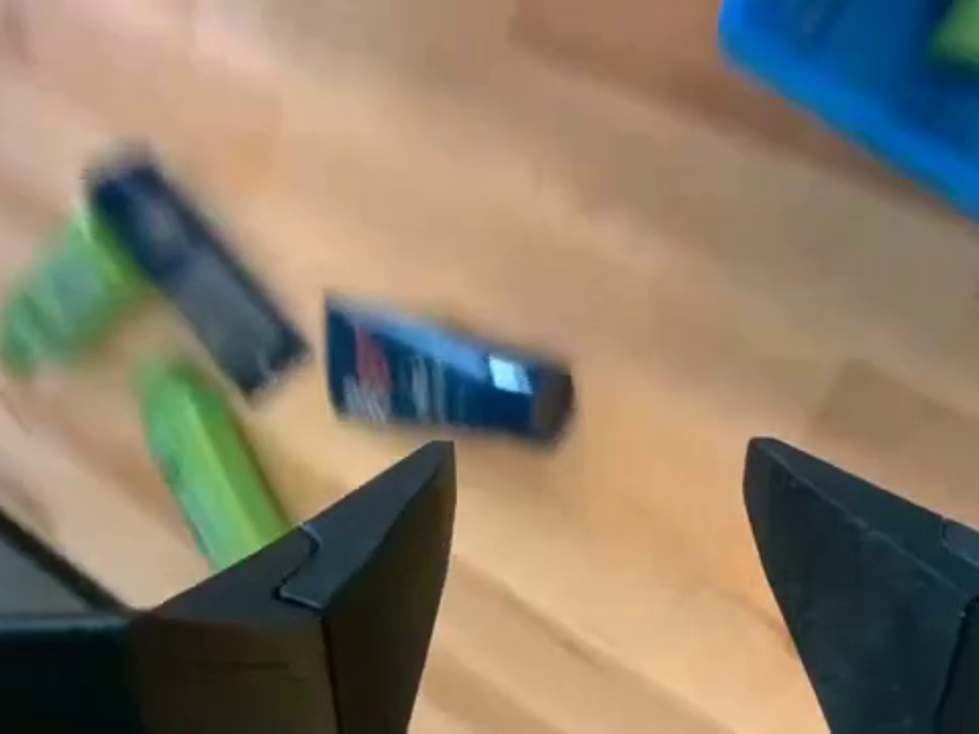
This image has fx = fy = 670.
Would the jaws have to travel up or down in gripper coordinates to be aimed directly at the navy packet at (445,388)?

It's down.

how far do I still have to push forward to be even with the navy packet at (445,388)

Estimated 11.3 cm.

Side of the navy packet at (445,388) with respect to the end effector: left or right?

Looks like left.

